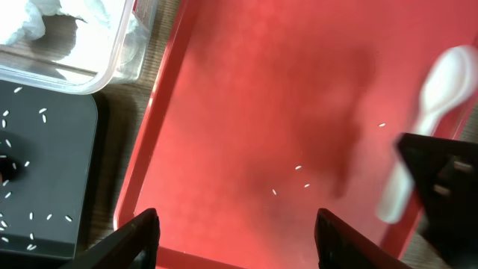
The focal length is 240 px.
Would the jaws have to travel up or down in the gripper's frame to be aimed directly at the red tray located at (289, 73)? up
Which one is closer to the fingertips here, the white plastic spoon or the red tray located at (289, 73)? the red tray
